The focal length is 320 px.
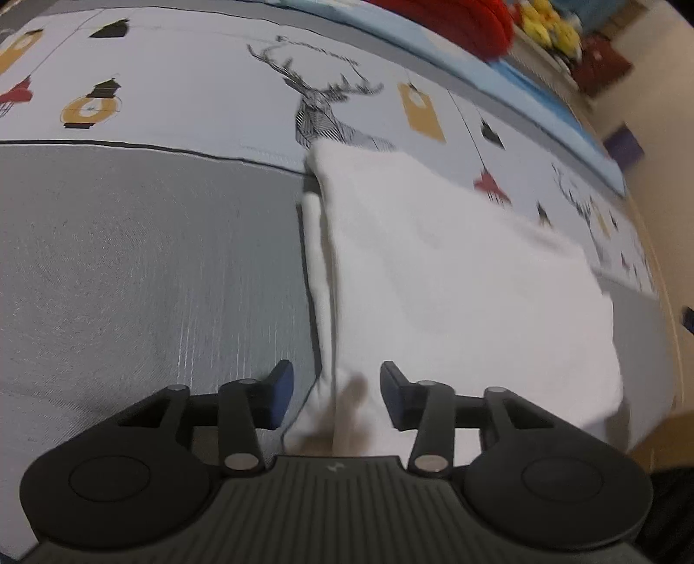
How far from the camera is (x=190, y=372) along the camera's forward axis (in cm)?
17.7

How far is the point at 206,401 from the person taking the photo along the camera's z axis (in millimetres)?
89

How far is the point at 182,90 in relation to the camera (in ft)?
0.817

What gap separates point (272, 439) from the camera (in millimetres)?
181

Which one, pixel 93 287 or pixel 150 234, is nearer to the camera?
pixel 93 287

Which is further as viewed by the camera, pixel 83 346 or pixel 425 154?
pixel 425 154

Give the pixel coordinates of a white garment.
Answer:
(455,282)

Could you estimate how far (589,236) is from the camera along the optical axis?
1.747 feet

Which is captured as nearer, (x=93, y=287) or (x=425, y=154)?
(x=93, y=287)

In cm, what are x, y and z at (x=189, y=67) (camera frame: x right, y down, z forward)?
(-16.3, -24.4, 26.5)

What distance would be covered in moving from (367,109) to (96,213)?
1.036 feet

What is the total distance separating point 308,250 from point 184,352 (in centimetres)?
11.5

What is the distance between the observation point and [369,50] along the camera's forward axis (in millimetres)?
430

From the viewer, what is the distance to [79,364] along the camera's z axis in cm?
14.7

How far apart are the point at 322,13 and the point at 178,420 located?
639mm

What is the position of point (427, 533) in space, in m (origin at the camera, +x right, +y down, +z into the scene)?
(0.015, 0.040, 0.041)

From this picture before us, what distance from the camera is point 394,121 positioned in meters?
0.361

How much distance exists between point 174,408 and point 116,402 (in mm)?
118

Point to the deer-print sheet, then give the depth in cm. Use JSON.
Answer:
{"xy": [174, 86], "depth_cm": 24.7}
